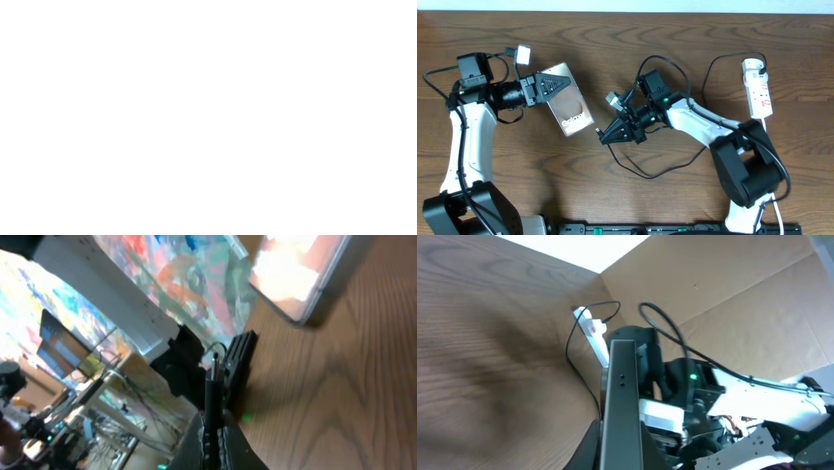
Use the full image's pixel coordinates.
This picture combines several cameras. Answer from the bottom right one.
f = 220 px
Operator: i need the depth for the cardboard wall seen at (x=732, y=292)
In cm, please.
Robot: roughly 94.9 centimetres
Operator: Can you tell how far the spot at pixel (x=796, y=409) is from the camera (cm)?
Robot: roughly 32.3 centimetres
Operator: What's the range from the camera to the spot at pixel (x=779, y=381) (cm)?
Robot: roughly 94.8 centimetres
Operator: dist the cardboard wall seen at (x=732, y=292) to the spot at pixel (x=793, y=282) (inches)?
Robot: roughly 8.6 inches
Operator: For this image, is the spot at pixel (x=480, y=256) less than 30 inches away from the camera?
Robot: yes
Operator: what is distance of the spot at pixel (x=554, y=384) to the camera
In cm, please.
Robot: roughly 48.4 centimetres
